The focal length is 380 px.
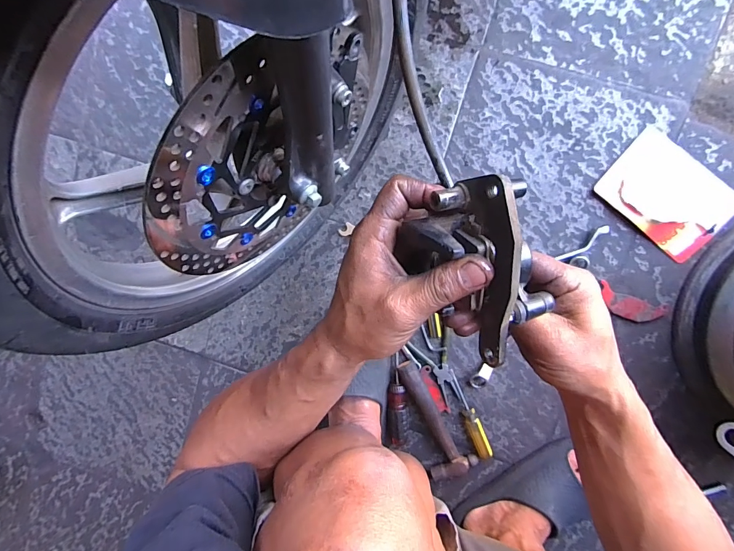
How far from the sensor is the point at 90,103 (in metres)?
0.627

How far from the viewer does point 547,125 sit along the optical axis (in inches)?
21.43

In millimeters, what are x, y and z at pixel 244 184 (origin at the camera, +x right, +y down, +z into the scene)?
(-105, -78, 325)

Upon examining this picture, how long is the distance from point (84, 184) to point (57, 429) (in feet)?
2.284

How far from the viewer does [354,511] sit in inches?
8.40

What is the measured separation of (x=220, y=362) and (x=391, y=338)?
0.519 metres

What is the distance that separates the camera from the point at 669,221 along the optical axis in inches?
20.81

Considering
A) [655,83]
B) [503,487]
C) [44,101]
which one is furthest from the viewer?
[503,487]

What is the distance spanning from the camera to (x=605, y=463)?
0.298m

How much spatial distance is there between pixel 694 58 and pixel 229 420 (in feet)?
2.382

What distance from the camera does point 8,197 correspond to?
203mm

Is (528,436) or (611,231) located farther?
(528,436)

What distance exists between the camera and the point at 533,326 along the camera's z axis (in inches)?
10.31

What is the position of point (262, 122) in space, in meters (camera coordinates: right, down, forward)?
(-0.080, -0.117, 0.290)

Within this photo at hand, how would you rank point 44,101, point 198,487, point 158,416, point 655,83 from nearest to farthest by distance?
point 44,101, point 198,487, point 655,83, point 158,416

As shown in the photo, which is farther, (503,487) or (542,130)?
(503,487)

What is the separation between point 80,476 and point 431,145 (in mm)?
895

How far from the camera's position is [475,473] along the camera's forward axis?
2.067 ft

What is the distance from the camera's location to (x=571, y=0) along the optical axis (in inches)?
20.53

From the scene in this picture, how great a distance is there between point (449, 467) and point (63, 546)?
0.791m

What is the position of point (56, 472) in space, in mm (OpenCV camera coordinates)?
(-599, 380, 731)

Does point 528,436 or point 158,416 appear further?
point 158,416

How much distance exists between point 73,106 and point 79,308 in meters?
0.530
